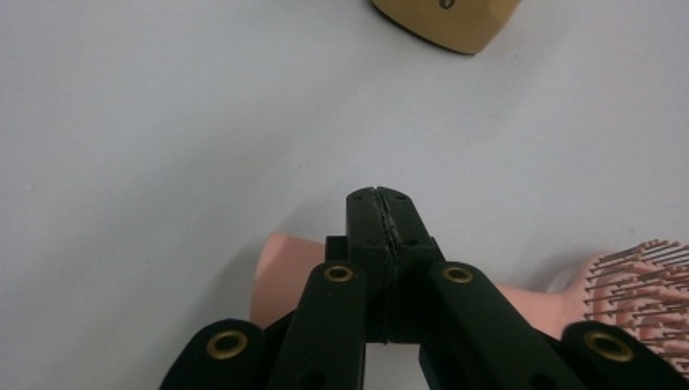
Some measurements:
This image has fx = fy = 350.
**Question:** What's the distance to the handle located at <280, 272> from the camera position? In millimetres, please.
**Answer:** ~91 mm

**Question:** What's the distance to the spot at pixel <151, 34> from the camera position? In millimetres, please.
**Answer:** ~172 mm

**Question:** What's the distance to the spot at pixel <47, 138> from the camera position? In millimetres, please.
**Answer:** ~144 mm

